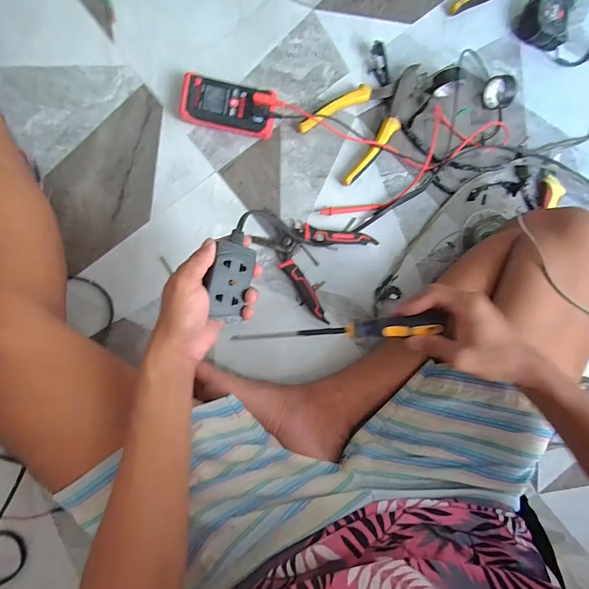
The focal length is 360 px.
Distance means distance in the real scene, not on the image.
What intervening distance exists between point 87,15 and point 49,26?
50mm

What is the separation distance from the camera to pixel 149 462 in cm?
29.7

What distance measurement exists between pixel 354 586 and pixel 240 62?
609 mm

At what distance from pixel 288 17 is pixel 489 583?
692 millimetres

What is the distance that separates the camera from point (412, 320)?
0.39m

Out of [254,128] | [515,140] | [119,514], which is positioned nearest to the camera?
[119,514]

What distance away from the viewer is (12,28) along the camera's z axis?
0.46 m

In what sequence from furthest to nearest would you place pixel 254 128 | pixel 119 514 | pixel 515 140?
1. pixel 515 140
2. pixel 254 128
3. pixel 119 514

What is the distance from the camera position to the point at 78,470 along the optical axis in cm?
33.6

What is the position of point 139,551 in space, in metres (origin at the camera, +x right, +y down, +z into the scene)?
(-0.120, 0.198, 0.277)

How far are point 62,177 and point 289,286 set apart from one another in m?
0.33

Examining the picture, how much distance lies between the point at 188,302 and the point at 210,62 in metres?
0.37

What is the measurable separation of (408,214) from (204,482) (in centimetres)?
43.0

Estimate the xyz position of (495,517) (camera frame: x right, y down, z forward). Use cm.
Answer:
(20.1, 22.3, 35.8)

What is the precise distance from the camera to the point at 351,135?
507 mm

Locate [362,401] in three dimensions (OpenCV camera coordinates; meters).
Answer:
(0.085, 0.135, 0.451)

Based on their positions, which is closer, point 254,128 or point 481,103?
point 254,128

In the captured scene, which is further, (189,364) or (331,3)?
(331,3)

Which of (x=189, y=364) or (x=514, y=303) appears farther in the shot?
(x=514, y=303)

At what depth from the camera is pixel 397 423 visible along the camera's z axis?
420 millimetres

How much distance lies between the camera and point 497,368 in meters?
0.34

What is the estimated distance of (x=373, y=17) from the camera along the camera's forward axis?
0.52 metres

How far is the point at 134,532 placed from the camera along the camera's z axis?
279mm
